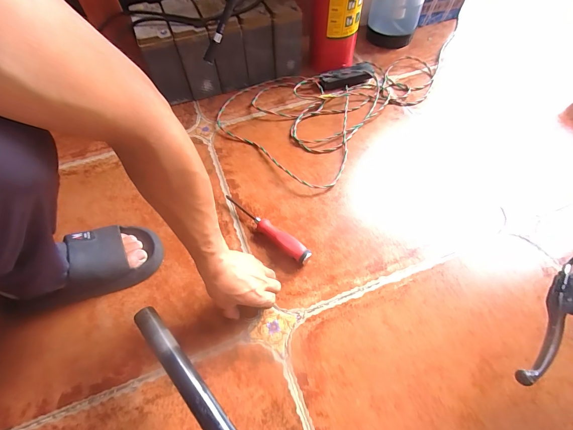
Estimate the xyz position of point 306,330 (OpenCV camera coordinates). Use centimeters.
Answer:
(3.2, 18.4, 46.0)

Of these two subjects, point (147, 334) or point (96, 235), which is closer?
point (147, 334)

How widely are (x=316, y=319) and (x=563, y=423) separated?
1.151ft

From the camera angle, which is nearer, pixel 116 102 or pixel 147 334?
pixel 116 102

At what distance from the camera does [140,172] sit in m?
0.281

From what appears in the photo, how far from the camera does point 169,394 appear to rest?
41.9 cm

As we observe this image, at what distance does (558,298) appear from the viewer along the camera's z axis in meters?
0.329

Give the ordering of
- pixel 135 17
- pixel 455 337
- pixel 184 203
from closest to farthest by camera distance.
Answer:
pixel 184 203 < pixel 455 337 < pixel 135 17

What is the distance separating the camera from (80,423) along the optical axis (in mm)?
400

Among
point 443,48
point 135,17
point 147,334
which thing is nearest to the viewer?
point 147,334

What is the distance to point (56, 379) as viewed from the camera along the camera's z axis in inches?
16.81

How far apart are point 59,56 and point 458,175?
0.693m

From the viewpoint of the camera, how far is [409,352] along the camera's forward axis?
0.437 metres

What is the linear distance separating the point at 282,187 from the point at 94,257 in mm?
360

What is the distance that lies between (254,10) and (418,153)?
500 mm

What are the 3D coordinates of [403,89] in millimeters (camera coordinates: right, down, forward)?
(306, -330, 755)

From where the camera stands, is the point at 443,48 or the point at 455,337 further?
the point at 443,48

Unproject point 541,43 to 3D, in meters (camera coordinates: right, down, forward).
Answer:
(0.958, -0.645, 1.083)

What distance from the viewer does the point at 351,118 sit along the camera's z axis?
706 millimetres

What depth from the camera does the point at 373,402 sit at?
0.408 m

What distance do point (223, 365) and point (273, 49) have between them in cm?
69.9

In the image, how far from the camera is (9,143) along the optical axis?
193 mm

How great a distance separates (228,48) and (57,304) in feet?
2.111
